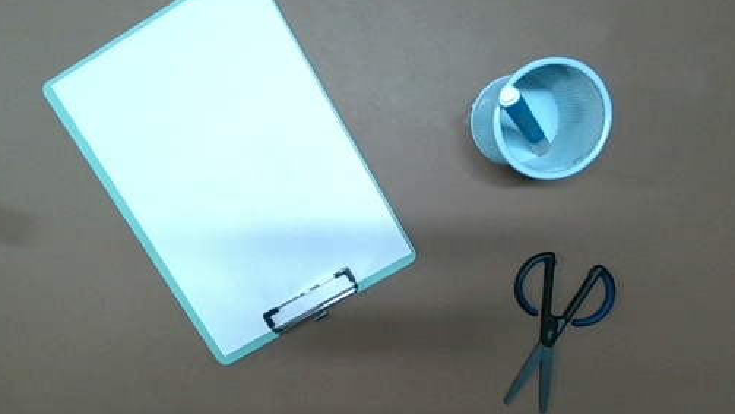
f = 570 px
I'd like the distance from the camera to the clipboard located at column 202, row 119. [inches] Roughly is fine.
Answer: 20 in
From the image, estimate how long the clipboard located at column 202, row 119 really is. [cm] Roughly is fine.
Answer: 31 cm
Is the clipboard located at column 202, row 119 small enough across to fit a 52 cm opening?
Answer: Yep
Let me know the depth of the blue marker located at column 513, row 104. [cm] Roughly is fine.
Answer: 41 cm
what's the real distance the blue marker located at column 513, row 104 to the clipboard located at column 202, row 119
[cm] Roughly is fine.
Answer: 28 cm
